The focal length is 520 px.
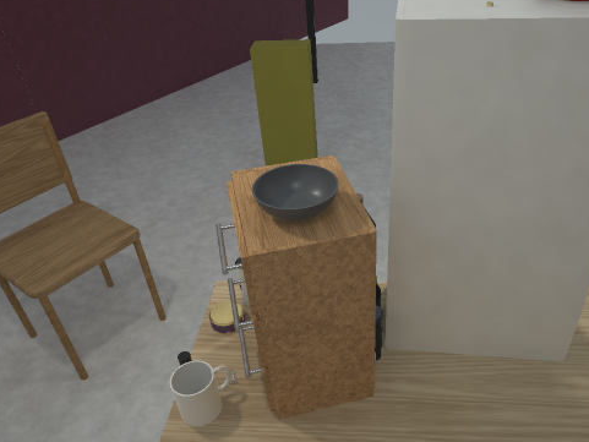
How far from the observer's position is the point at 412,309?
108.8 centimetres

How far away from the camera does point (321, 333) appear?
0.93m

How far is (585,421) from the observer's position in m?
0.97

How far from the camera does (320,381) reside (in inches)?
39.63

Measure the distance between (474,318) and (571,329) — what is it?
0.20m

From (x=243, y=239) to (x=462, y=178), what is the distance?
391 mm

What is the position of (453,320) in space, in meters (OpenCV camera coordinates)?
(0.341, 0.212, 1.084)

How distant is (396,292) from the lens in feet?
3.51

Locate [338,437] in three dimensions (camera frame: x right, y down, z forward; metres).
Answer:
(0.086, 0.427, 1.000)

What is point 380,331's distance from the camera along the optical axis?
1094 mm

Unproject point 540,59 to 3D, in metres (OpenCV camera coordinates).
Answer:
(0.362, -0.238, 0.755)

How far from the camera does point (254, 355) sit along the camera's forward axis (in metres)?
1.19

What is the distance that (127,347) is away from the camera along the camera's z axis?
214.0 centimetres

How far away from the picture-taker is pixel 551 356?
3.587ft

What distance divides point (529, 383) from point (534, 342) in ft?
0.29
